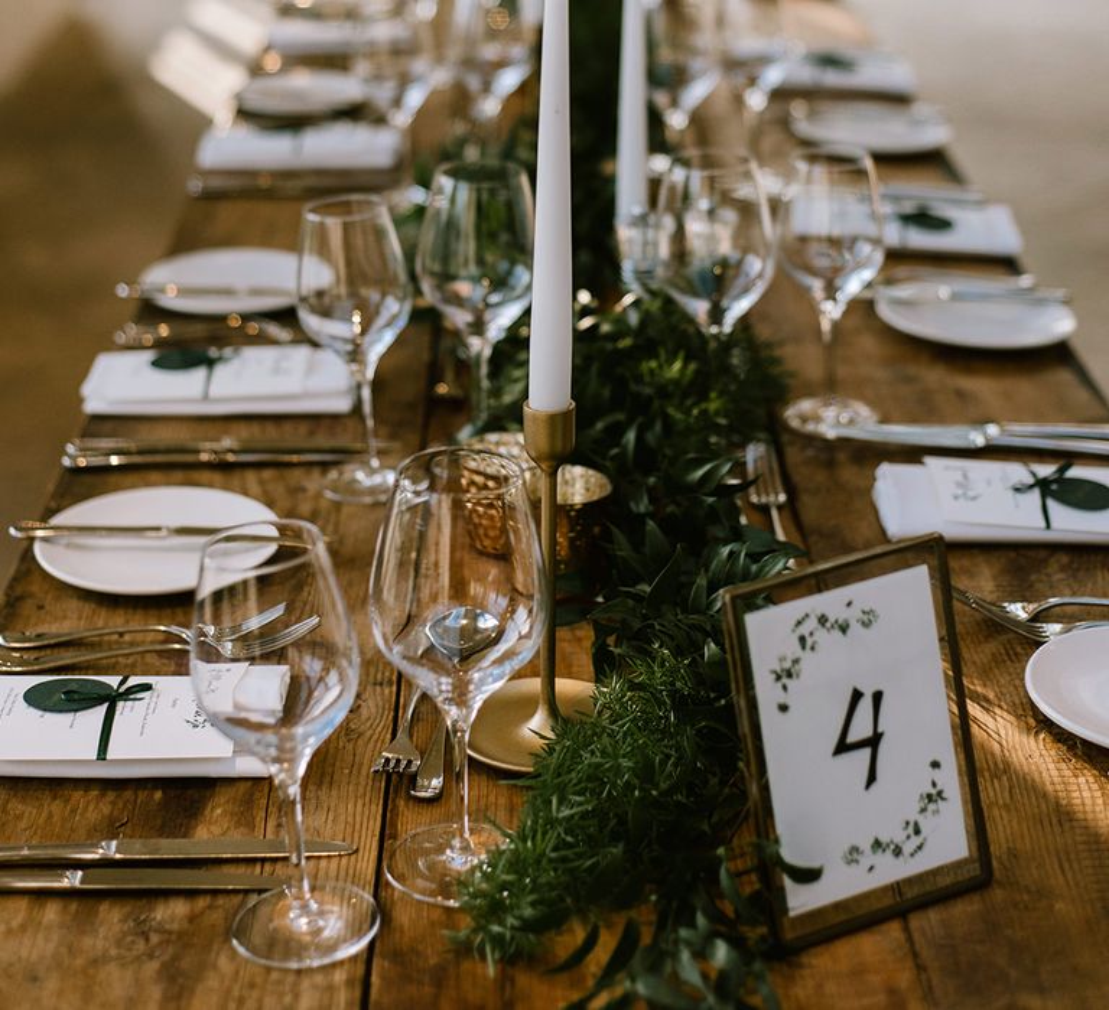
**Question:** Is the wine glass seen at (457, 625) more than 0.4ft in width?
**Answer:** No

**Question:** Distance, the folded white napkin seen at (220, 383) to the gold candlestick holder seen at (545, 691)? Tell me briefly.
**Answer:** Close to 1.8ft.

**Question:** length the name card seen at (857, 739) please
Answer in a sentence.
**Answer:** I'd put the name card seen at (857, 739) at 0.6ft.

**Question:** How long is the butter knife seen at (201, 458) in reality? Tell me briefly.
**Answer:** Maybe 0.6ft.

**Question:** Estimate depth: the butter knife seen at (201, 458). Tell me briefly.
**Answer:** Looks like 5.1ft.

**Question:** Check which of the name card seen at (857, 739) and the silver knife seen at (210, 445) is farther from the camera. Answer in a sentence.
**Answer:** The silver knife is more distant.

